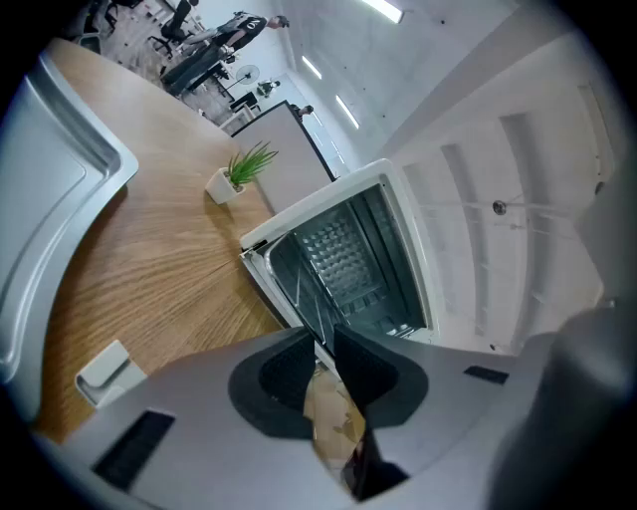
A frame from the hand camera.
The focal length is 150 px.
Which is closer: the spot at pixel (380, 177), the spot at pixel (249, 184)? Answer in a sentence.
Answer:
The spot at pixel (380, 177) is in front.
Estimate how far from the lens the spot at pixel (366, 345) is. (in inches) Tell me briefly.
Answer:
Roughly 2.7 inches from the viewpoint.
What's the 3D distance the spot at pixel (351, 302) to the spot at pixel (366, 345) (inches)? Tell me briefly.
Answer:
Somewhere around 17.7 inches.
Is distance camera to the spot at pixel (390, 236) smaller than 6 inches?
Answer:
no
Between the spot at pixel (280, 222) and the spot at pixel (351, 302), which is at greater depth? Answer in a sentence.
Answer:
The farther one is the spot at pixel (351, 302).
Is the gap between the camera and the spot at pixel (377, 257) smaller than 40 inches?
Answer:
yes
